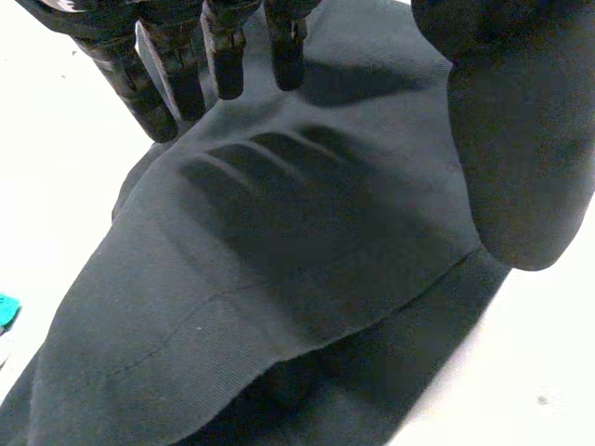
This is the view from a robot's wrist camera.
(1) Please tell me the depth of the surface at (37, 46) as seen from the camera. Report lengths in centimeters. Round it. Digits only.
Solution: 54
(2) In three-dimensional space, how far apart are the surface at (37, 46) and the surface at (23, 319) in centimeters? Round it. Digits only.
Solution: 40
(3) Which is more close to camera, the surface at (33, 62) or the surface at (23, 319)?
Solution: surface at (23, 319)
